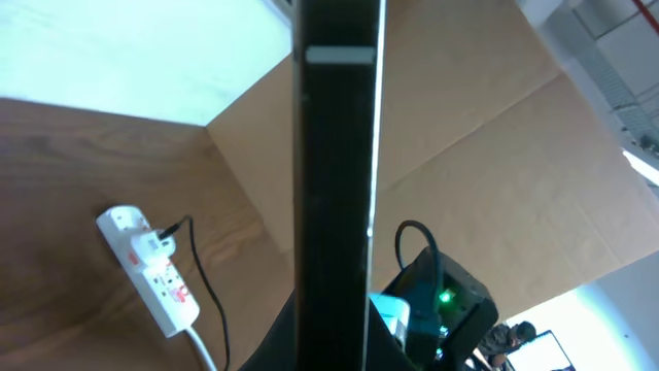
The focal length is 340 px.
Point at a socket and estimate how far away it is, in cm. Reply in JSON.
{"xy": [154, 273], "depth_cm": 48.4}
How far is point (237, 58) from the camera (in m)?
0.717
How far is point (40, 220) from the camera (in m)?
0.415
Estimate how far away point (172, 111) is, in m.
0.750
